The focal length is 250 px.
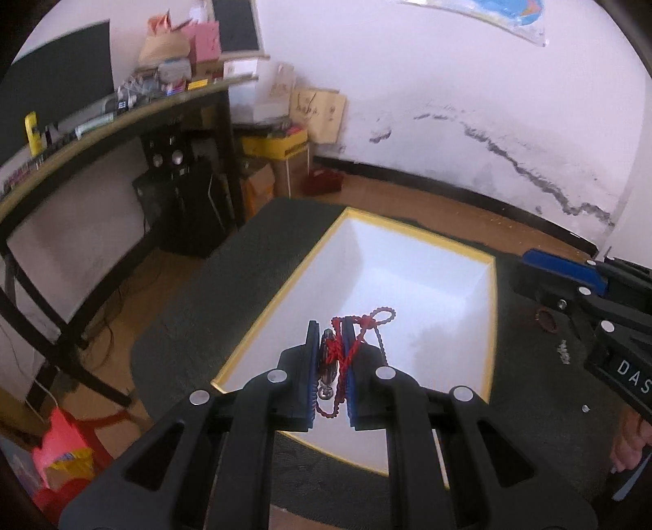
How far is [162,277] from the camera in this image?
98.6 centimetres

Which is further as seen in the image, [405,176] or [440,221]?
[405,176]

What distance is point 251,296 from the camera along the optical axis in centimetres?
38.8

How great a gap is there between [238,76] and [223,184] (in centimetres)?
50.4

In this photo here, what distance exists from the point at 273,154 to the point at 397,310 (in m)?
1.084

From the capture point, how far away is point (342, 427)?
0.826 feet

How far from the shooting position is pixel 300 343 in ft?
1.096

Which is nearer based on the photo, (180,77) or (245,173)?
(180,77)

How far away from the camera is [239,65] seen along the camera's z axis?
0.849 meters

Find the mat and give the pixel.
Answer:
(542, 428)

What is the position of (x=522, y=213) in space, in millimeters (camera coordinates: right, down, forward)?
(1347, -347, 1312)

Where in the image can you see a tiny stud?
(586, 408)

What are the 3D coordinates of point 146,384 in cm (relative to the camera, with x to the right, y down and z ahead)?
(-26.3, 17.5, 26.2)

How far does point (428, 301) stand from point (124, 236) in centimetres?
127.2

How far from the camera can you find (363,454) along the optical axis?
0.743 ft

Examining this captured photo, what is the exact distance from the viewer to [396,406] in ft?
0.197

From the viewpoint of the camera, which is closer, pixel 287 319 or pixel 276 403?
pixel 276 403

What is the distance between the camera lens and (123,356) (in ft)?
2.269

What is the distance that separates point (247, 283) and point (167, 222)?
32.40 inches
